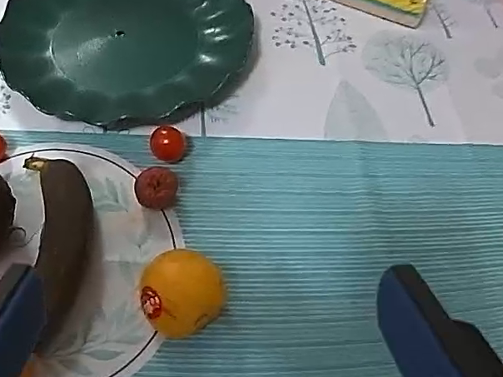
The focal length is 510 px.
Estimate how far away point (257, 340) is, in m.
0.32
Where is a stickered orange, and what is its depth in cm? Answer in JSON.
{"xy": [182, 293], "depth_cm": 28.6}
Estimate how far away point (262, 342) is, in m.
0.31
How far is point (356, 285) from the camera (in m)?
0.34
